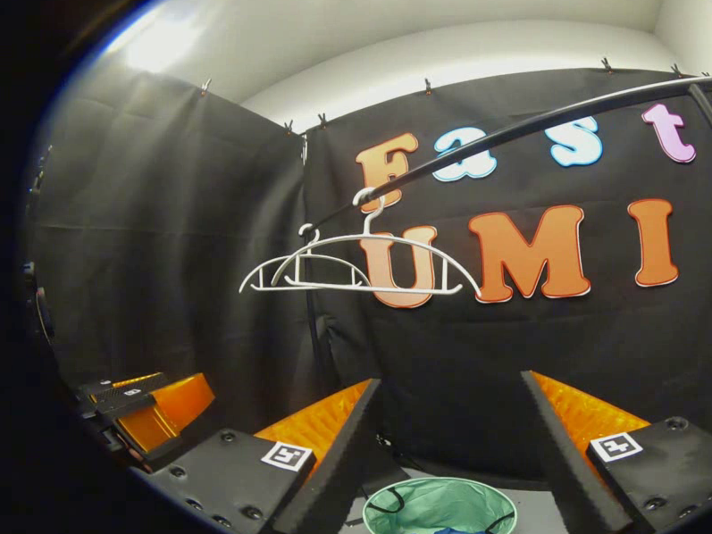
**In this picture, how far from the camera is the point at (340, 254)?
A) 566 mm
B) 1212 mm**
B

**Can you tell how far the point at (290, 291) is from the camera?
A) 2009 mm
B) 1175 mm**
B

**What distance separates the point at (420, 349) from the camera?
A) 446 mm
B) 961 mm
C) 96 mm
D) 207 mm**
B

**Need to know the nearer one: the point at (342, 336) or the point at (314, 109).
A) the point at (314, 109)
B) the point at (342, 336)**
B

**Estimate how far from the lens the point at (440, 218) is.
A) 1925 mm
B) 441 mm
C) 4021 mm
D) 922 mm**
D

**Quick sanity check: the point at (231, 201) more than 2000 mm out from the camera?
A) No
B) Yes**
A

